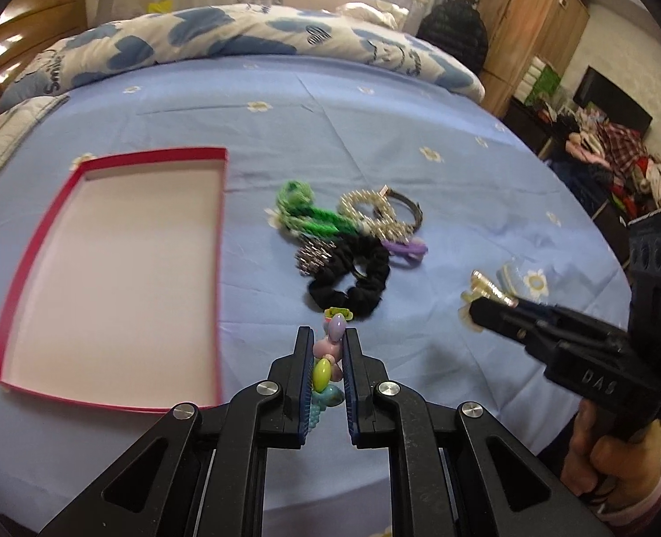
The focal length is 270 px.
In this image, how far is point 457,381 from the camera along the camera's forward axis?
0.632 ft

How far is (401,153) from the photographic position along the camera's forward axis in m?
0.42

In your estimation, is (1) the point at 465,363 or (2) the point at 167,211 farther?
(2) the point at 167,211

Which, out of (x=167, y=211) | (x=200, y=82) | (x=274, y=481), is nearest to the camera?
(x=274, y=481)

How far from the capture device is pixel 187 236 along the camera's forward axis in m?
0.23

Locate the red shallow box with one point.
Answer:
(113,276)

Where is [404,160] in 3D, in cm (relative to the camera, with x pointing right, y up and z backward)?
(11.9, 17.4, -40.9)

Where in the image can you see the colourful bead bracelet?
(326,362)

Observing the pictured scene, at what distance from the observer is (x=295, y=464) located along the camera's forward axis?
136 mm

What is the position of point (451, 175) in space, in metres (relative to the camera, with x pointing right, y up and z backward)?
(0.210, 0.162, -0.426)

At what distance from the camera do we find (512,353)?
22.2 cm

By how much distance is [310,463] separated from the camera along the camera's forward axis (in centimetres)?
13.9

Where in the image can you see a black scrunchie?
(356, 280)

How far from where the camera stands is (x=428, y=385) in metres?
0.19

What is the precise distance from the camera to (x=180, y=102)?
38.8 centimetres

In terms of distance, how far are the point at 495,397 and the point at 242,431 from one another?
0.719ft

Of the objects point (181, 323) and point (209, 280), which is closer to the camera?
point (181, 323)

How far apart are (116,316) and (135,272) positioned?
0.141 feet

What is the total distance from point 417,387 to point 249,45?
91.4 centimetres

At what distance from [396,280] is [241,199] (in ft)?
0.58
